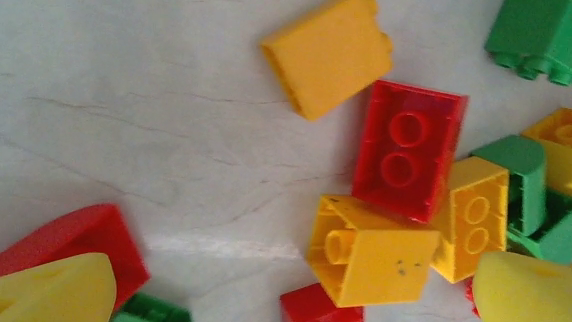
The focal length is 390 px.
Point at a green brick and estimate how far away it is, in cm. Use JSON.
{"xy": [551, 19], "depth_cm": 15.2}
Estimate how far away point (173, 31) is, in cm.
12.9
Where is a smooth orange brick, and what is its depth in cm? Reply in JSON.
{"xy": [326, 51], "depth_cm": 13.3}
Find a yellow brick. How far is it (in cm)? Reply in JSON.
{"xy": [376, 259], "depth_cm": 14.3}
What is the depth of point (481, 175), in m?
0.17
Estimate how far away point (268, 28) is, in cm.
14.0
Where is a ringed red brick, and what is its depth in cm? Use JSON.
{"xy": [408, 149], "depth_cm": 14.7}
